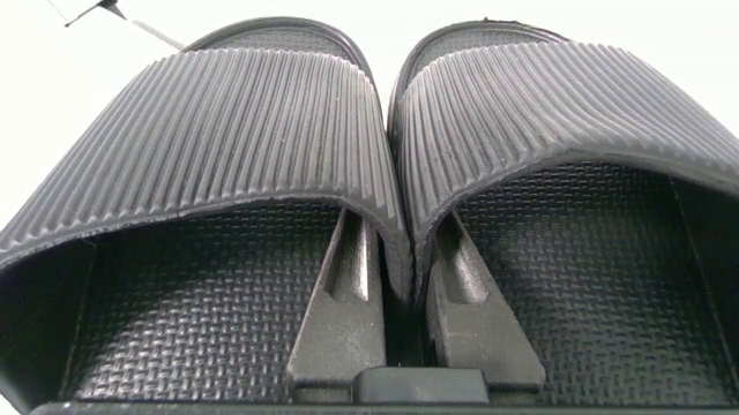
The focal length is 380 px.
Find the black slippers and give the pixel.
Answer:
(277,127)

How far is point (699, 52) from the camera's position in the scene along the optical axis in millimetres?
281
